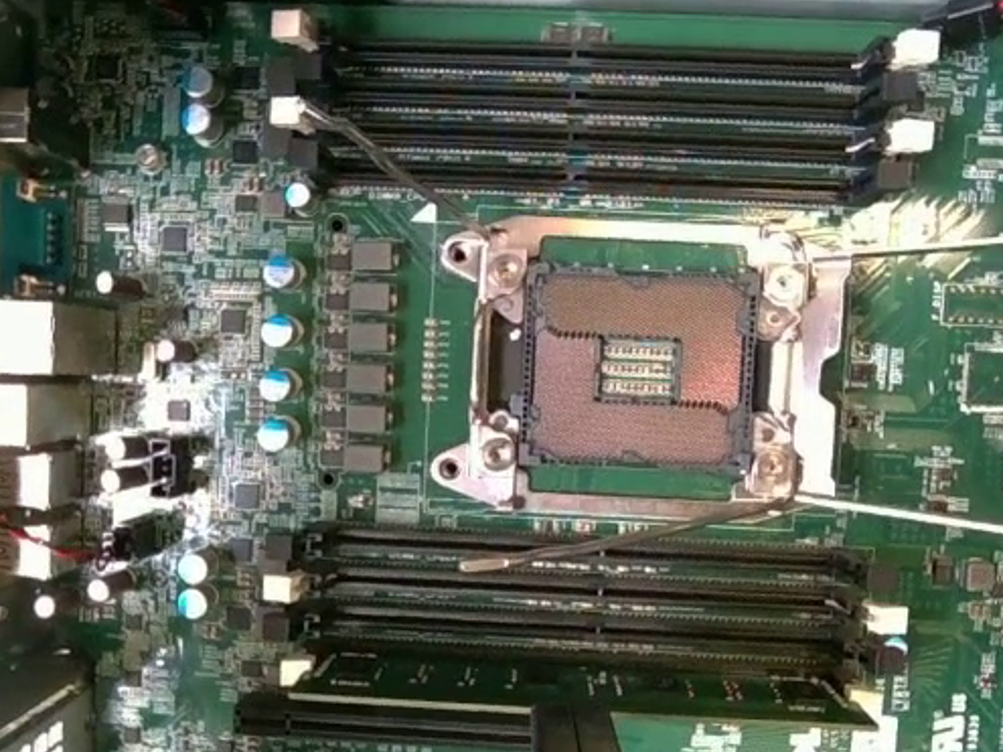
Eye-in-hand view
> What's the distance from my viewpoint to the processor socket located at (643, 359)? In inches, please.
~8.2in
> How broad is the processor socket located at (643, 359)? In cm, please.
~5.7cm
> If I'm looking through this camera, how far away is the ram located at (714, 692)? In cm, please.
~19.2cm
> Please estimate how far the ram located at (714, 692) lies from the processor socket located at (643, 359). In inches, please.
~3.3in
